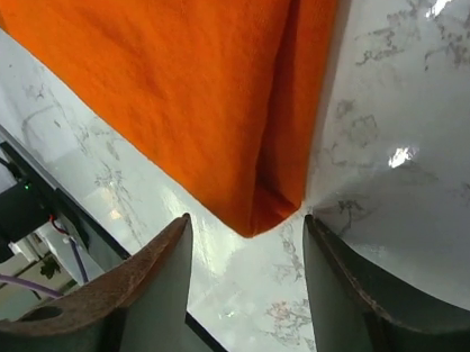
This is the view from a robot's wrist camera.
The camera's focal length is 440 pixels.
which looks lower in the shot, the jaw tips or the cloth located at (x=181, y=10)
The jaw tips are lower in the shot.

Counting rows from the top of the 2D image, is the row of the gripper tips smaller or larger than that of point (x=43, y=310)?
The row number is smaller for the gripper tips.

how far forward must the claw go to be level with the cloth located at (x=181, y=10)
0.9 in in the pointing direction.

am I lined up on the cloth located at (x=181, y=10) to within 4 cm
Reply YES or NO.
NO.

